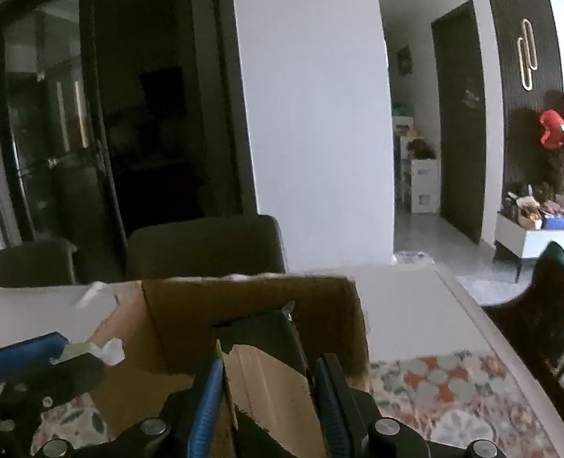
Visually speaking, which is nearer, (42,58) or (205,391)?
(205,391)

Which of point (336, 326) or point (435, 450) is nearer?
point (435, 450)

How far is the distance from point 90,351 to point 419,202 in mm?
3617

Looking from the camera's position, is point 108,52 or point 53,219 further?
point 53,219

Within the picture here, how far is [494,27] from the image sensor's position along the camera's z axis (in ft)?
5.728

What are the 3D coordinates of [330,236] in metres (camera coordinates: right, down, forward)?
(0.214, 0.032, 1.484)

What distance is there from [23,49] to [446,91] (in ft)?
11.424

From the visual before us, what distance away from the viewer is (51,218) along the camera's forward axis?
1.619m

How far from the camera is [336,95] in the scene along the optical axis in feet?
4.248

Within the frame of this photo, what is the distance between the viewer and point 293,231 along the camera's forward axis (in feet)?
4.852

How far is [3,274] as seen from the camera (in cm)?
77.2

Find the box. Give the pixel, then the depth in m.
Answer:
(335, 322), 0.339 m

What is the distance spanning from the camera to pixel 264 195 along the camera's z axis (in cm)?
142.8

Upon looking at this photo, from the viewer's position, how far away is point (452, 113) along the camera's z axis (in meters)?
2.869

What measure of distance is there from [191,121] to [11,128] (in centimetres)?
112.0

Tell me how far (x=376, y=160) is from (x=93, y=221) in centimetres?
144.6

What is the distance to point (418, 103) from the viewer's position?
11.564ft

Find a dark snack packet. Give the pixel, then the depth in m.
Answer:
(281, 421), 0.092 m

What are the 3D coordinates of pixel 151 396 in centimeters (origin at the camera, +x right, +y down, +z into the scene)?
(-9.7, 12.3, 21.4)
